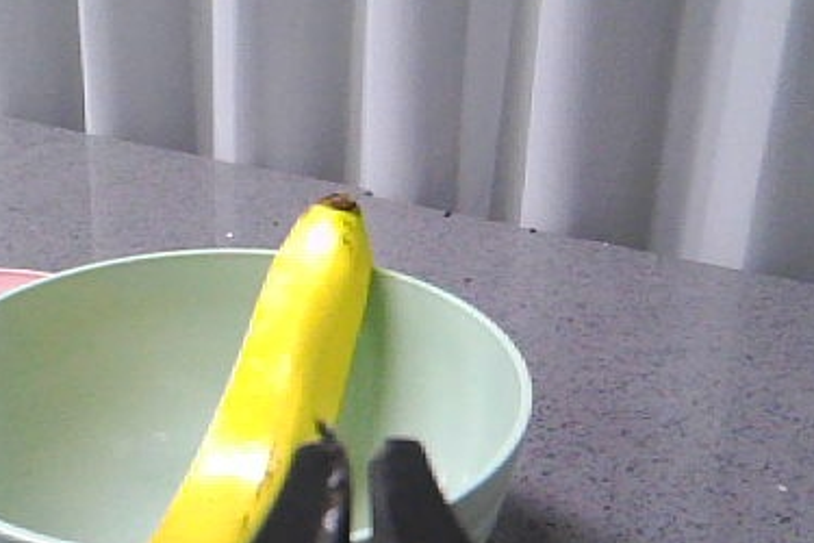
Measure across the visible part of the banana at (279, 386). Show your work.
Physical size: about 3.9 cm
Opposite edges: (233, 366), (337, 411)
Apparent size = sqrt((337 - 233)^2 + (411 - 366)^2) = 113 px
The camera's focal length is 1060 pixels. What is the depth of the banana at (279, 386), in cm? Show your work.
Depth = focal length * physical size / apparent size = 1060 * 3.9 / 113 = 36.6 cm
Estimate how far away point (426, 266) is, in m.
0.669
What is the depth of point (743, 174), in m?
0.660
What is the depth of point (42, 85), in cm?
93.6
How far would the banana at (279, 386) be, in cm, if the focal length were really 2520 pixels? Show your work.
Depth = focal length * physical size / apparent size = 2520 * 3.9 / 113 = 87.0 cm
